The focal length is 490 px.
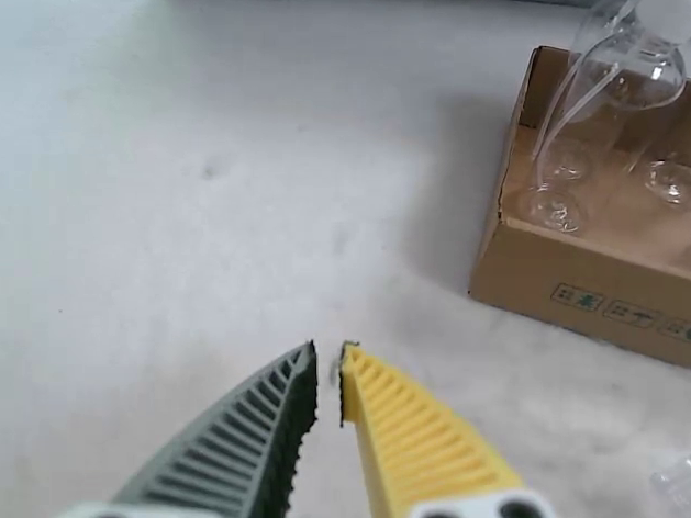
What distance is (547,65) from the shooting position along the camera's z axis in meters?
0.330

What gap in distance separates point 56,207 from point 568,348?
31.9cm

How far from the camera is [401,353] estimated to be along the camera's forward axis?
0.259 metres

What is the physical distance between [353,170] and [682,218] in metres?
0.215

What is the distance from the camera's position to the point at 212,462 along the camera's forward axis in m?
0.087

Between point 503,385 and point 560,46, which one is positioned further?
point 560,46

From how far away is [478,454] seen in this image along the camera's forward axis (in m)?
0.092

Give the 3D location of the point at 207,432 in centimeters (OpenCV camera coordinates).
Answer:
(-2.6, 3.2, 9.3)

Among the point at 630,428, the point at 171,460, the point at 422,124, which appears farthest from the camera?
the point at 422,124

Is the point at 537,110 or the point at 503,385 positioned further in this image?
the point at 537,110

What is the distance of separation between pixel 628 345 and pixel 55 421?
0.286 metres

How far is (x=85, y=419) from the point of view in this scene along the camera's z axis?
0.775 feet

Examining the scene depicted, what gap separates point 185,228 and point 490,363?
19.9cm

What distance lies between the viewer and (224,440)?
9.3cm

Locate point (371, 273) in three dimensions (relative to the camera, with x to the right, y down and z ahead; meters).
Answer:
(0.016, 0.009, 0.293)

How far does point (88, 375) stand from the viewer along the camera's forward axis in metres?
0.250

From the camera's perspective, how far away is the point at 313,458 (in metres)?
0.226

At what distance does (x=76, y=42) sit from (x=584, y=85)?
41.8cm

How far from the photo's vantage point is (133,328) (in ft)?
0.877

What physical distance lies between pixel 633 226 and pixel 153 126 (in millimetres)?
341

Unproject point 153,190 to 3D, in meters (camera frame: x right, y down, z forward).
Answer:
(-0.128, -0.046, 0.333)

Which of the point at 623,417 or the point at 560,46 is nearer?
the point at 623,417

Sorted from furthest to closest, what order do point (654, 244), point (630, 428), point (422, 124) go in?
point (422, 124) > point (654, 244) > point (630, 428)
